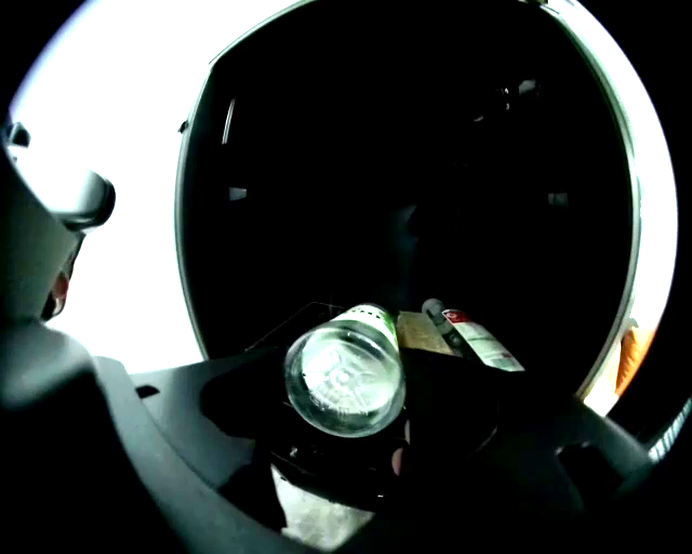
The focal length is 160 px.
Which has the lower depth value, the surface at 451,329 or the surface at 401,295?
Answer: the surface at 451,329
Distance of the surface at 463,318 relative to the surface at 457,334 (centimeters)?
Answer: approximately 2.8 centimeters
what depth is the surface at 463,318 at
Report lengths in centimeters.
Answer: approximately 15.9 centimeters
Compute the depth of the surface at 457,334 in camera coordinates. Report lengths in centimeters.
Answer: approximately 14.1 centimeters
